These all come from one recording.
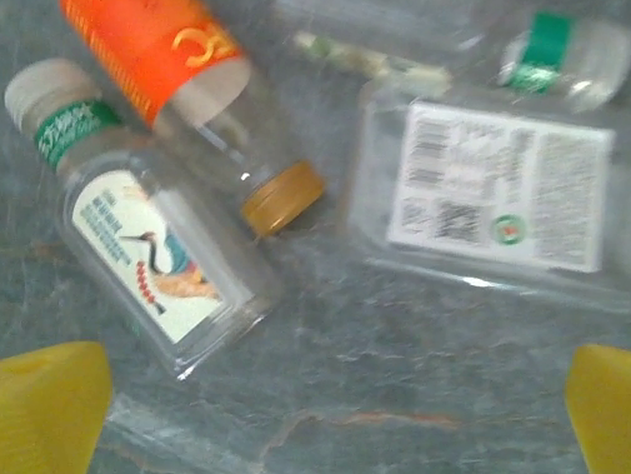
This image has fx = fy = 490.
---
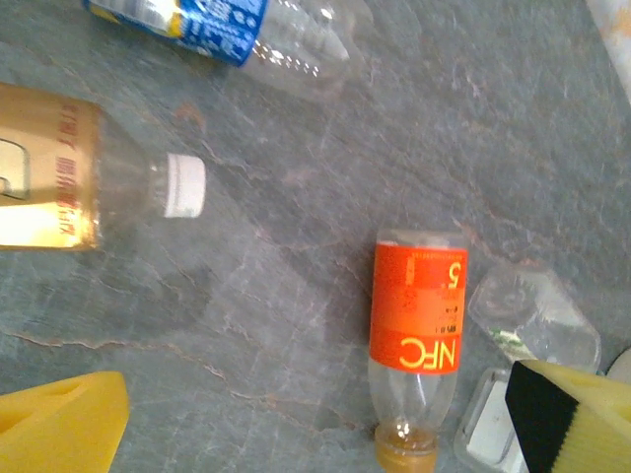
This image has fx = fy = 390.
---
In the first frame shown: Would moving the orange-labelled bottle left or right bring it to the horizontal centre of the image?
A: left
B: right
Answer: B
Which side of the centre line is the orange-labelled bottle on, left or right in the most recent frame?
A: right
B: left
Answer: A
